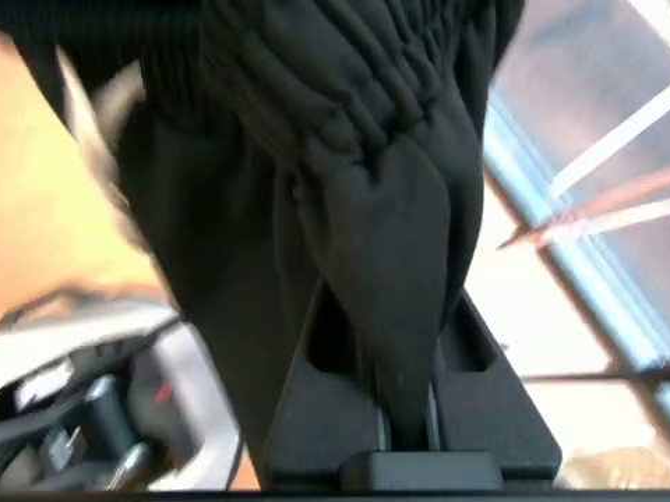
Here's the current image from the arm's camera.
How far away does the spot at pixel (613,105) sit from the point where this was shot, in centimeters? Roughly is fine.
99

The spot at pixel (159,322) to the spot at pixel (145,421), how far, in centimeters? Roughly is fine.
20

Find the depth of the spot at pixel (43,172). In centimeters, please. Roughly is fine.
125

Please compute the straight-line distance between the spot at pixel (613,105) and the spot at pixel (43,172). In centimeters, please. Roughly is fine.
145

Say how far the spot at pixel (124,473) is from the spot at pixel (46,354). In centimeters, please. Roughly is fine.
28

